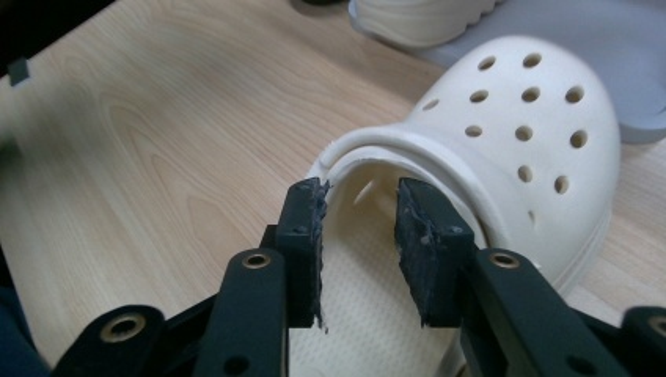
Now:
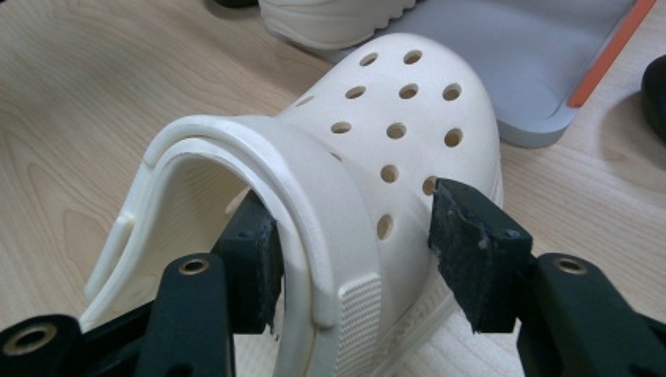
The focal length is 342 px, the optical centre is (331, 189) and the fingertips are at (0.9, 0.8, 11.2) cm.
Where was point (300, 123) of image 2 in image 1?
[431, 125]
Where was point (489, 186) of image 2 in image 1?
[608, 184]
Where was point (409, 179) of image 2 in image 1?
[542, 179]
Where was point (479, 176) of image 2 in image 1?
[604, 176]
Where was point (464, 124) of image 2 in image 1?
[588, 126]
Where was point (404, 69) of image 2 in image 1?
[524, 73]
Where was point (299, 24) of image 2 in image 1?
[396, 24]
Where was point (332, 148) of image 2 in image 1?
[477, 152]
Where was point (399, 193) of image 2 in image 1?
[536, 192]
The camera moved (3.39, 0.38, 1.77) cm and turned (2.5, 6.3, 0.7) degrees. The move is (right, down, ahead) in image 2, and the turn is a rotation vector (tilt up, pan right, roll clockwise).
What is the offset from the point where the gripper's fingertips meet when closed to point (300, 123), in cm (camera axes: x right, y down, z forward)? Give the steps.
Same point in image 1: (431, 125)
Lens distortion: small
With the camera's turn undone = (431, 125) rotated by (-2.5, -6.3, -0.7) degrees = (390, 141)
Disparity in x = 390 - 300 = 90 px
Pixels from centre = 390 - 331 = 59 px
Depth = (focal length * move right - pixels from centre * move ahead) / disparity = (342 * 3.39 - 59 * 1.77) / 90 = (1159.38 - 104.43) / 90 = 1054.95 / 90 = 11.7 cm
Right of the camera = (x - centre x) * depth / focal length = (300 - 331) * 11.7 / 342 = -1.1 cm
Down from the camera = (y - centre y) * depth / focal length = (123 - 189) * 11.7 / 342 = -2.3 cm
Offset = (right, down, depth) - fingertips = (-1.1, -2.3, 11.7) - (0.9, 0.8, 11.2) = (-2.0, -3.1, 0.5) cm
Between the fingers? no
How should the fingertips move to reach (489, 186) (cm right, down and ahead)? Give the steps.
Same point in image 1: (608, 184)
Lens distortion: small
With the camera's turn undone = (608, 184) rotated by (-2.5, -6.3, -0.7) degrees = (551, 196)
Disparity in x = 551 - 489 = 62 px
Pixels from centre = 551 - 331 = 220 px
Depth = (focal length * move right - pixels from centre * move ahead) / disparity = (342 * 3.39 - 220 * 1.77) / 62 = (1159.38 - 389.4) / 62 = 769.98 / 62 = 12.4 cm
Right of the camera = (x - centre x) * depth / focal length = (489 - 331) * 12.4 / 342 = 5.7 cm
Down from the camera = (y - centre y) * depth / focal length = (186 - 189) * 12.4 / 342 = -0.1 cm
Offset = (right, down, depth) - fingertips = (5.7, -0.1, 12.4) - (0.9, 0.8, 11.2) = (4.8, -0.9, 1.2) cm
Between the fingers? maybe
